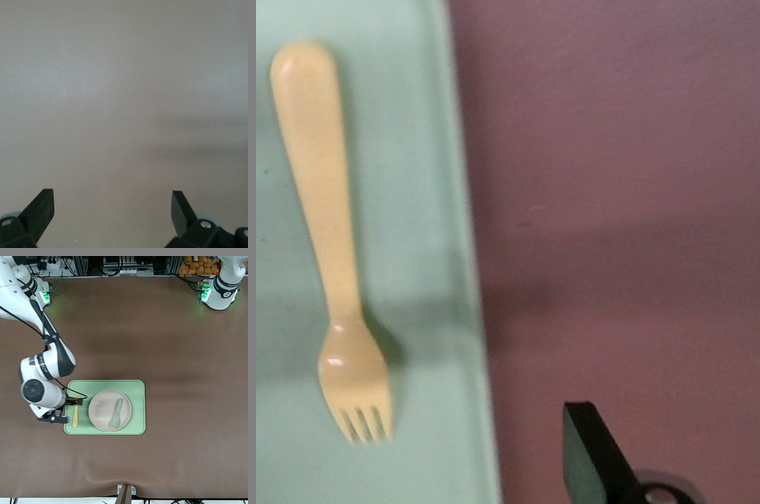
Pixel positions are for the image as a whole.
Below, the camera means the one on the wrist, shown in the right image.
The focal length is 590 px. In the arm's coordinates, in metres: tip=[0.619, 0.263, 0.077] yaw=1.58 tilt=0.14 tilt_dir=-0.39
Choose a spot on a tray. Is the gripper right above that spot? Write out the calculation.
Tray: at (425, 58)
Spot straight below the gripper: (409, 309)
Gap right in the image: about 0.008 m
Gap up in the image: about 0.094 m
Image right, in the arm's axes = (cos(yaw), sin(yaw)) = (cos(1.58), sin(1.58)) = (-0.009, 1.000)
Image up, in the arm's axes = (-sin(yaw), cos(yaw)) = (-1.000, -0.009)
Move = gap right * image right + gap up * image up = 0.008 * (-0.009, 1.000) + 0.094 * (-1.000, -0.009) = (-0.094, 0.007) m
Goal = tip + move = (0.619, 0.263) + (-0.094, 0.007) = (0.525, 0.270) m
Distance to move = sqrt((-0.094)^2 + 0.007^2) = 0.094 m
Lined up (within 0.02 m)? 0.094 >= 0.02, so no
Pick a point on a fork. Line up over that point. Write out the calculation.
Fork: at (332, 243)
Spot straight below the gripper: (409, 309)
Gap right in the image: about -0.028 m
Gap up in the image: about 0.028 m
Image right, in the arm's axes = (cos(yaw), sin(yaw)) = (cos(1.58), sin(1.58)) = (-0.009, 1.000)
Image up, in the arm's axes = (-sin(yaw), cos(yaw)) = (-1.000, -0.009)
Move = gap right * image right + gap up * image up = -0.028 * (-0.009, 1.000) + 0.028 * (-1.000, -0.009) = (-0.028, -0.028) m
Goal = tip + move = (0.619, 0.263) + (-0.028, -0.028) = (0.591, 0.235) m
Distance to move = sqrt((-0.028)^2 + (-0.028)^2) = 0.040 m
Lined up before the move (within 0.02 m)? 0.040 >= 0.02, so no
